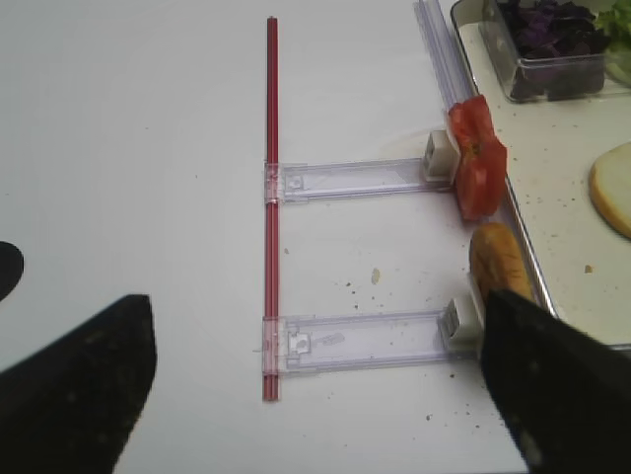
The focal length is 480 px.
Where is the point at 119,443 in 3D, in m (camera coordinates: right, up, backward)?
(-0.037, -0.043, -0.091)

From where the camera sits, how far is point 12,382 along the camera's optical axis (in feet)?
0.254

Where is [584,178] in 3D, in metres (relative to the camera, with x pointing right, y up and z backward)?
(0.216, 0.029, -0.394)

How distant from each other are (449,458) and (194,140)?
0.321m

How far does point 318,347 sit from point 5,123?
37.1 cm

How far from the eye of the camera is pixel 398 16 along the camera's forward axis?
1.711 feet

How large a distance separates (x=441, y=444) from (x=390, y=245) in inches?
5.49

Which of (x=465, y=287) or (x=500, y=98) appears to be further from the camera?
(x=500, y=98)

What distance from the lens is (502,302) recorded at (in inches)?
4.08

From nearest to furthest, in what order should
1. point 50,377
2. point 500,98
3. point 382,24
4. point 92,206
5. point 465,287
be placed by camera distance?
point 50,377 → point 465,287 → point 92,206 → point 500,98 → point 382,24

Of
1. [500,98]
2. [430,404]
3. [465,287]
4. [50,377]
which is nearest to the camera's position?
[50,377]

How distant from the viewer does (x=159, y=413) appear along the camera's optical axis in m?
0.106

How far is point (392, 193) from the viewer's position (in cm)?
39.7

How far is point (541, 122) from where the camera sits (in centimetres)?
42.9

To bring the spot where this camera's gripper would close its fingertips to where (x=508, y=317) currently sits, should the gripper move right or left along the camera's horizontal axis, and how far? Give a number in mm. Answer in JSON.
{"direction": "right", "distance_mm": 38}

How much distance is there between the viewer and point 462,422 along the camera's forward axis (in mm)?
301

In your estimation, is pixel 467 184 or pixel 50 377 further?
pixel 467 184

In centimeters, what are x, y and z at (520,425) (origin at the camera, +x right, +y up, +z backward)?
(3.7, -3.9, -9.0)

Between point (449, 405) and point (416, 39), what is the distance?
0.358m

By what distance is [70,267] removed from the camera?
1.228 ft

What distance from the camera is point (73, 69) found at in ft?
1.642

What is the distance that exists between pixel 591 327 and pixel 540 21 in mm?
280

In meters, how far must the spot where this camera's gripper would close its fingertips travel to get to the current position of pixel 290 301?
0.232

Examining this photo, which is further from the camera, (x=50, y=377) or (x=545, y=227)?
(x=545, y=227)

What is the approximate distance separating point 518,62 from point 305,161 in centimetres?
20.0

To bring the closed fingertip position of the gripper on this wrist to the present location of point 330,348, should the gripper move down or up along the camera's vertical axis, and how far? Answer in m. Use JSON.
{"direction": "down", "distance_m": 0.063}

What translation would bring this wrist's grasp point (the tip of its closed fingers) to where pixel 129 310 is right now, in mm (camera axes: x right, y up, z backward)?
(-41, 8, 18)
